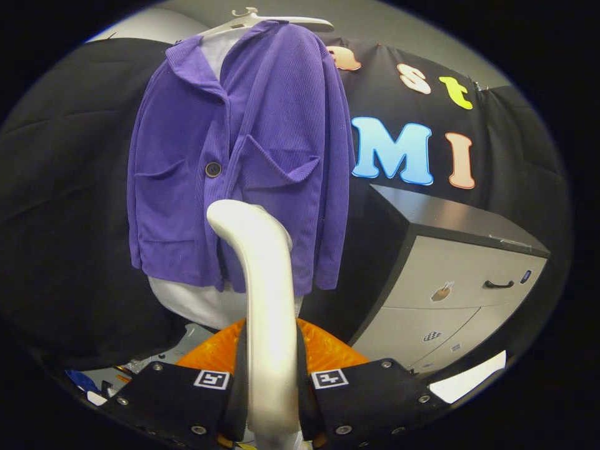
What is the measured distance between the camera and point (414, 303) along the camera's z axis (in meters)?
0.27

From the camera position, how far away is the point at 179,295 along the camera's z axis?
0.30 metres

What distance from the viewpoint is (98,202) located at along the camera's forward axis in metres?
0.49

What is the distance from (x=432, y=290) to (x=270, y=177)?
0.31 m

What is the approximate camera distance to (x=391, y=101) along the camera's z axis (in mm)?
669

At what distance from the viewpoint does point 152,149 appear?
0.25 meters

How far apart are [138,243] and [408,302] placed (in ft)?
1.64

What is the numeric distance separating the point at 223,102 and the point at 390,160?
28.41 inches

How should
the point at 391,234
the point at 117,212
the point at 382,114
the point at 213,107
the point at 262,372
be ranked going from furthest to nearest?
the point at 382,114 > the point at 117,212 > the point at 391,234 > the point at 213,107 > the point at 262,372

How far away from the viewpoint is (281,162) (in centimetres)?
24.9

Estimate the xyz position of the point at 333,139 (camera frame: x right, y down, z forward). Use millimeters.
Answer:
(48, -131, 253)

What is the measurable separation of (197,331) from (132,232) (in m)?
1.17

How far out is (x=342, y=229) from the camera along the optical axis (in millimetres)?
286

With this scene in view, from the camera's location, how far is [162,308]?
82.7cm

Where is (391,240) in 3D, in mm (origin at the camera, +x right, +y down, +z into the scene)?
(136, 24, 281)

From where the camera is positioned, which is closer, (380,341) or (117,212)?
(380,341)

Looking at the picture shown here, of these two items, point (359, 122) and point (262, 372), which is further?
point (359, 122)
